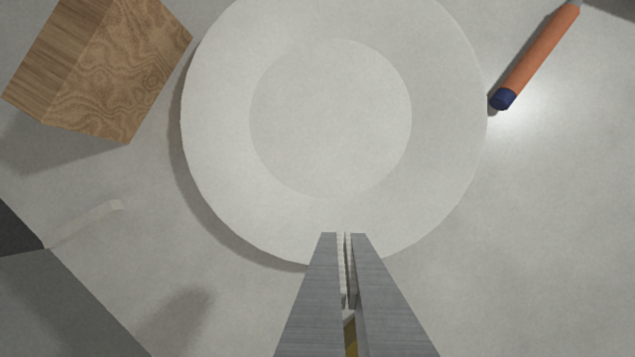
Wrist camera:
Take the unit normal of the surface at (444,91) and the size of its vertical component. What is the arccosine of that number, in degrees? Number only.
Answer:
19
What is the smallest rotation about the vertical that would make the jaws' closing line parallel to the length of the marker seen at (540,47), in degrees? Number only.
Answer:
54
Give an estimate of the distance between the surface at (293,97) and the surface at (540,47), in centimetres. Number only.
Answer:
17.7
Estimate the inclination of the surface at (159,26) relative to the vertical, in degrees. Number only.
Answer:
0
